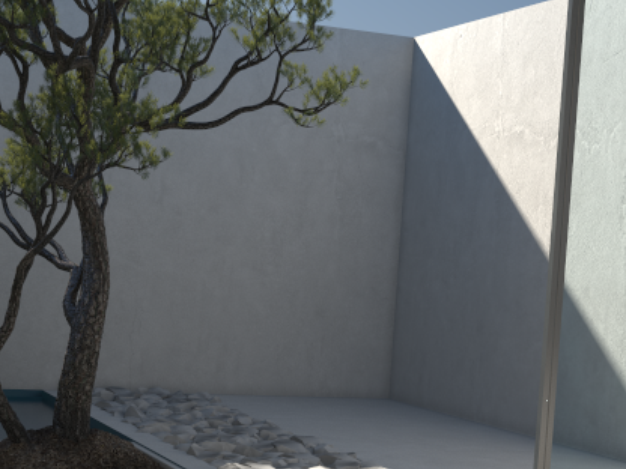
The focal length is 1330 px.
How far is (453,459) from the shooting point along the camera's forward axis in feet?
23.5

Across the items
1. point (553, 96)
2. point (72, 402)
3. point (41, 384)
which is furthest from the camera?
point (41, 384)

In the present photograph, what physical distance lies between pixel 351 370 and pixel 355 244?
96 centimetres

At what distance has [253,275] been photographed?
975cm

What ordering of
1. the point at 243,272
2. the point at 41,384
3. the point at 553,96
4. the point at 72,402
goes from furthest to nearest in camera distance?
the point at 243,272, the point at 41,384, the point at 553,96, the point at 72,402

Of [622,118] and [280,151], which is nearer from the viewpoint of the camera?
[622,118]

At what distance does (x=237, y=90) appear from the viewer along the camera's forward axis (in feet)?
31.8

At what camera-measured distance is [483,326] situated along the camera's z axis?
9.05 meters

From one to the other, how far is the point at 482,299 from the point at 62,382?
373cm

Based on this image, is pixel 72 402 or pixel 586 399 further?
pixel 72 402

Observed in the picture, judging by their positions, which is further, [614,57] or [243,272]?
[243,272]

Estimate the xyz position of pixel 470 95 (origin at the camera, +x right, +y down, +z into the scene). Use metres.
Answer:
(1.09, -0.96, 9.44)

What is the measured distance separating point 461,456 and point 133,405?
2.03 m

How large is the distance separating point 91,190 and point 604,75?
10.1ft

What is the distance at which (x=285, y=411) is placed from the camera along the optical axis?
8872 mm

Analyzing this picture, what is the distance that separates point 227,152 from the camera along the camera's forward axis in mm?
9665

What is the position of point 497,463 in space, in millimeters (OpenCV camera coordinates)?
(981, 1226, 7122)

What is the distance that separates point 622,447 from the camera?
3.94 meters

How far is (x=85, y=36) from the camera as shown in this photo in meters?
5.28

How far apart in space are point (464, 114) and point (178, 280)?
2331mm

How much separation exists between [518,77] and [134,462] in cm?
406

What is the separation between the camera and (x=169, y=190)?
9.49m

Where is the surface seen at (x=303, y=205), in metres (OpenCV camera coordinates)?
(-0.08, -0.21, 9.91)
